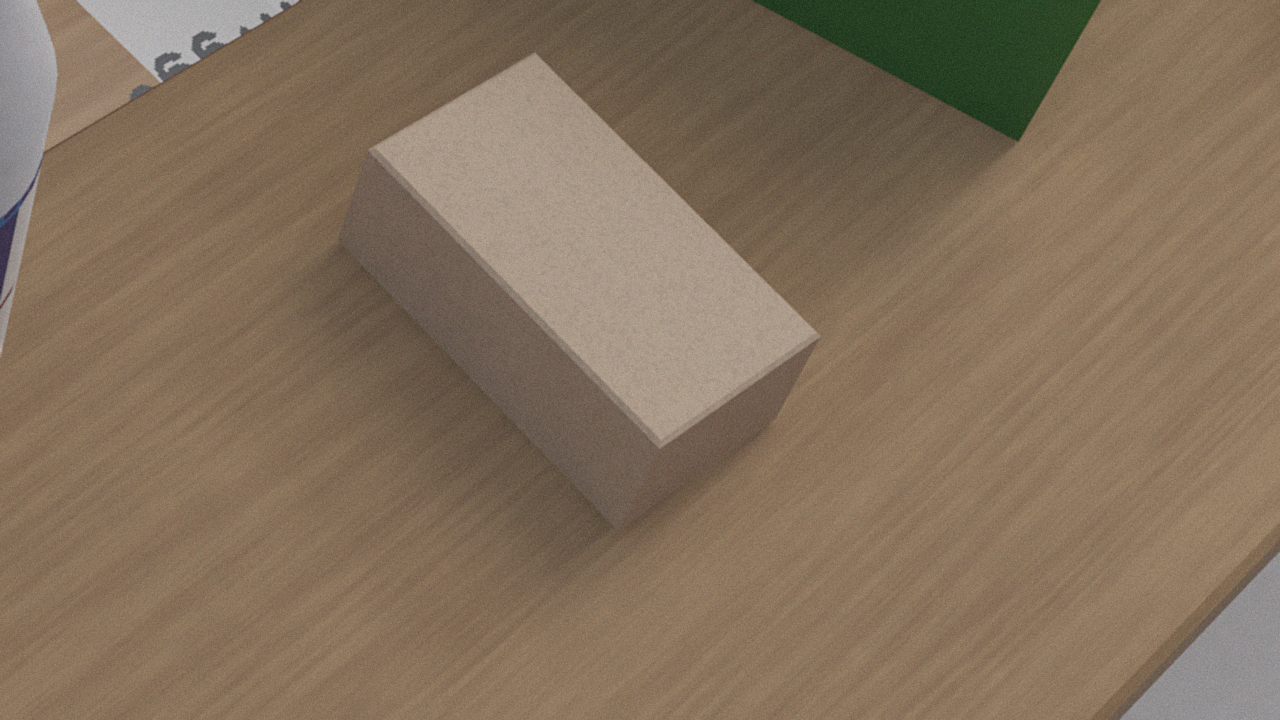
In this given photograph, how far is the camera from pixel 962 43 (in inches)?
23.64

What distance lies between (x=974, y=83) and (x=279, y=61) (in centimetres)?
12.6

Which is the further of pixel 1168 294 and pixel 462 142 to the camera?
pixel 1168 294

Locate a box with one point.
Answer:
(575, 288)

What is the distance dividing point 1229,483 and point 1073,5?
3.43 inches

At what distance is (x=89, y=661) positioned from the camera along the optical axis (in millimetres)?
501

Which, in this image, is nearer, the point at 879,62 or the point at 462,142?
the point at 462,142

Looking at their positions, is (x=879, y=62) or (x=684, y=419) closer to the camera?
(x=684, y=419)

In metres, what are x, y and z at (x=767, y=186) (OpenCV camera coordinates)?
(0.022, -0.030, 0.590)

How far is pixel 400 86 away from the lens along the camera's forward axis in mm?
580

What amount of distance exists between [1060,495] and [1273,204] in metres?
0.087

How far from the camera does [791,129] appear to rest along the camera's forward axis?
0.599 metres

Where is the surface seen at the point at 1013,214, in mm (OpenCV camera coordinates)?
(67, -26, 602)

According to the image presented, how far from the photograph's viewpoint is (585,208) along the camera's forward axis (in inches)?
21.34

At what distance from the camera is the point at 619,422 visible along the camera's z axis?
0.524 meters

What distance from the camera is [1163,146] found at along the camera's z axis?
2.041ft

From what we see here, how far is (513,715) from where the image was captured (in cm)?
51.5

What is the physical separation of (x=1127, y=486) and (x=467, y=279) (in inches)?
4.81
